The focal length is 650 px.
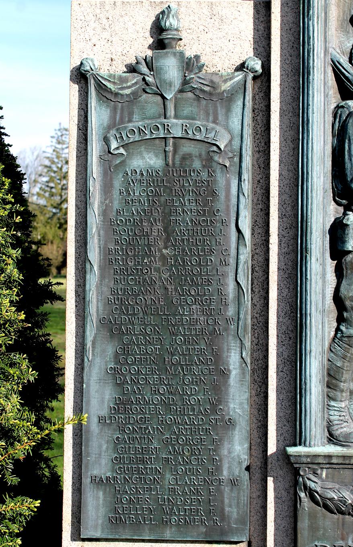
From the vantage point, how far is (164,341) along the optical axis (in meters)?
4.68

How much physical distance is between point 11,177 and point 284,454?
361 cm

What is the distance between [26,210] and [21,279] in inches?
27.6

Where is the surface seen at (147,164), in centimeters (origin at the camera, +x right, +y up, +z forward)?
(-21, 79, 471)

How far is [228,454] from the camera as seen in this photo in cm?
461

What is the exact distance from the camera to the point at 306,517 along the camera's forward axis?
14.4ft

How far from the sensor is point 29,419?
15.2 feet

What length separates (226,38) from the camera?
4.69 metres

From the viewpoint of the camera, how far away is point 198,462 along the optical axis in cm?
464

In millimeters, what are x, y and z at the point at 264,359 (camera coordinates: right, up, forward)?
(636, -622, 4688)

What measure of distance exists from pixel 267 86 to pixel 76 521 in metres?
3.48

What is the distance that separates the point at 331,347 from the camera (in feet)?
14.9

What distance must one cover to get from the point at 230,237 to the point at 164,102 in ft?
3.54

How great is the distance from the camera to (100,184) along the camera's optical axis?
4723 mm

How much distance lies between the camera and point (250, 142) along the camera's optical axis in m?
4.64

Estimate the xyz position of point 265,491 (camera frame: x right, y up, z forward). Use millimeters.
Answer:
(634, -1557, 4633)

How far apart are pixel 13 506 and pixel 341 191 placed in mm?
3060

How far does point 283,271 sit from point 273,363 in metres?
0.64
